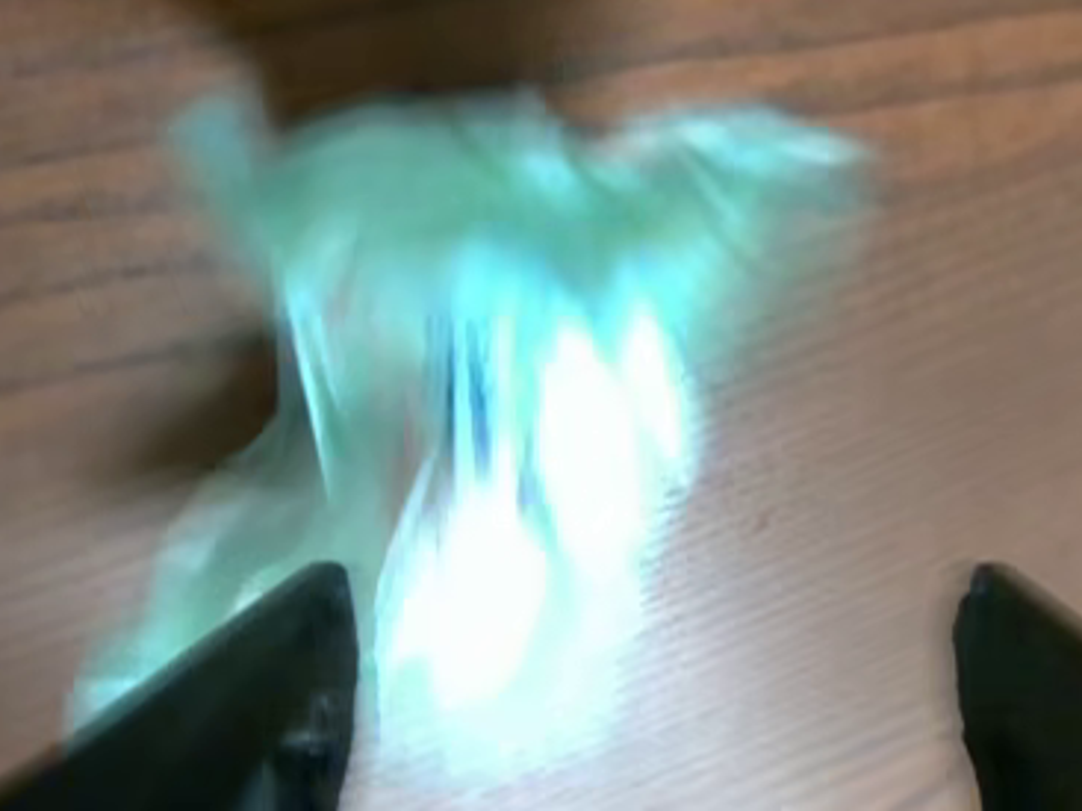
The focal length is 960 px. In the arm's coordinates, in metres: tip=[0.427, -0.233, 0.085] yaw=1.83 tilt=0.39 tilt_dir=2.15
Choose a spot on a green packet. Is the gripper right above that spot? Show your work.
Green packet: at (526, 269)
Where the gripper would land: (463, 317)
Error right in the picture ≈ 0.012 m
Error up in the picture ≈ 0.007 m
Picture right, in the arm's axes = (cos(yaw), sin(yaw)) = (cos(1.83), sin(1.83)) = (-0.256, 0.967)
Picture up, in the arm's axes = (-sin(yaw), cos(yaw)) = (-0.967, -0.256)
Move = error right * picture right + error up * picture up = 0.012 * (-0.256, 0.967) + 0.007 * (-0.967, -0.256) = (-0.010, 0.010) m
Target = tip + move = (0.427, -0.233) + (-0.010, 0.010) = (0.417, -0.223) m
Length of the move = sqrt((-0.010)^2 + 0.010^2) = 0.014 m
Lined up (within 0.02 m)? 0.014 < 0.02, so yes
